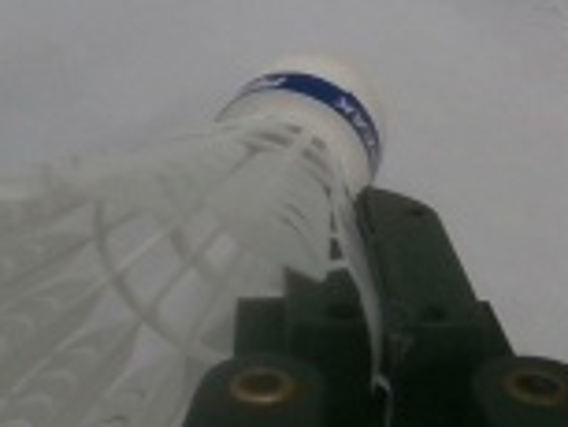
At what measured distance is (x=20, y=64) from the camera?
178mm

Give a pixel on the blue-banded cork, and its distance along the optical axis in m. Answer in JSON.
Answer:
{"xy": [317, 105], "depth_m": 0.118}

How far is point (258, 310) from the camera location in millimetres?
91

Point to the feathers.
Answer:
(120,302)

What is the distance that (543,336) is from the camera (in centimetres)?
16.8

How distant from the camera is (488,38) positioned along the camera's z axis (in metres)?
0.216

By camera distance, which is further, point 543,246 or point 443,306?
point 543,246

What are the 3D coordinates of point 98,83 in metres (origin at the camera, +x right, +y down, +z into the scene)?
(-0.042, -0.029, 0.180)

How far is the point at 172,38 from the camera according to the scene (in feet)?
0.631

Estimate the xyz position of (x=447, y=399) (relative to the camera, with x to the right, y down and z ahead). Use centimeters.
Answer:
(1.6, 1.8, 7.8)

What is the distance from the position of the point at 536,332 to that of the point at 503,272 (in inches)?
0.57

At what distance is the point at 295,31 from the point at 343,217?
10.6cm

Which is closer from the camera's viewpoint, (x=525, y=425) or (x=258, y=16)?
(x=525, y=425)

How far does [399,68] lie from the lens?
20.3 centimetres

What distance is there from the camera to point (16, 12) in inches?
7.33

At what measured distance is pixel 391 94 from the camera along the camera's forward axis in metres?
0.197

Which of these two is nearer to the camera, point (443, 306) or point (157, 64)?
point (443, 306)

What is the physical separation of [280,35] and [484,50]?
5.6 cm

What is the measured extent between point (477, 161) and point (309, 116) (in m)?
0.086
